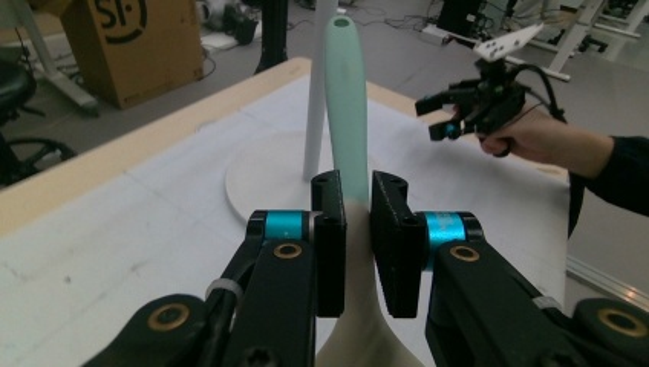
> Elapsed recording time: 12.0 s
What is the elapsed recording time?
12.0 s
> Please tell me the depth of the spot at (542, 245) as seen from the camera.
41.1 cm
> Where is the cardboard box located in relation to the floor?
The cardboard box is resting on the floor.
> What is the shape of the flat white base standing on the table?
Round, like a disc
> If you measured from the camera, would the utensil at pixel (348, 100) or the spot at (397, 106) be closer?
The utensil at pixel (348, 100)
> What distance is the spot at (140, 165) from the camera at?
42.2 cm
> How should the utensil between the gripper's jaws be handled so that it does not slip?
Grip it firmly and evenly around its handle, and move it smoothly.
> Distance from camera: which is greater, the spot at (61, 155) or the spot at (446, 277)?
The spot at (61, 155)
